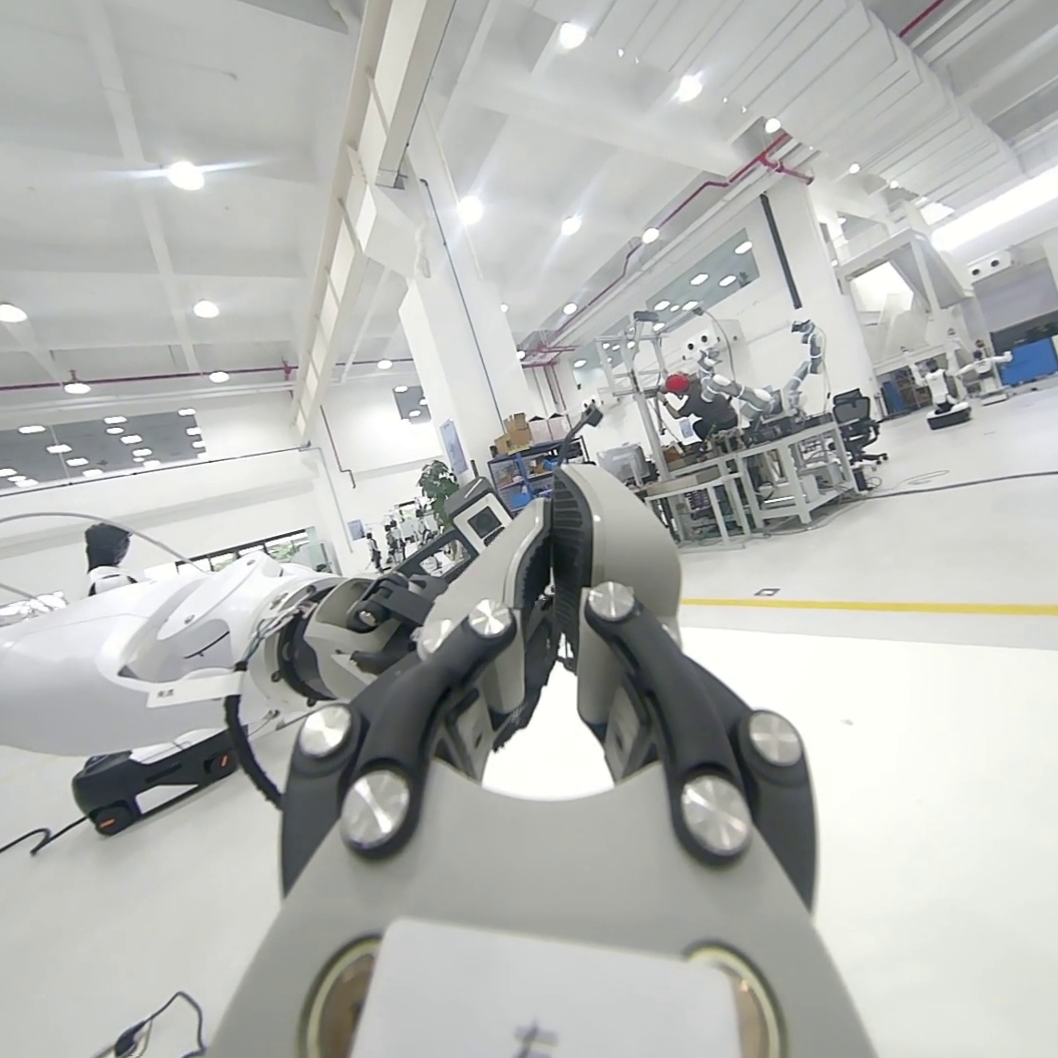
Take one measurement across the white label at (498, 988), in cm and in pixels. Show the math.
Actual size ≈ 3.7 cm
Opposite edges: (371, 988), (730, 988)
Size in pixels = 730 − 371 = 359 px
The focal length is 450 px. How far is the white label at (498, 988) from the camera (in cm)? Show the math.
Distance = focal length × actual size / size in pixels = 450 × 3.7 / 359 = 4.6 cm
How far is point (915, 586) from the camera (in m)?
2.194
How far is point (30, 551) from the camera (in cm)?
539.3
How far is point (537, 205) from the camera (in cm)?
631.5
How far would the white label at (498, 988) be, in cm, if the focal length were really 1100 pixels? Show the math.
Distance = focal length × actual size / size in pixels = 1100 × 3.7 / 359 = 11.3 cm
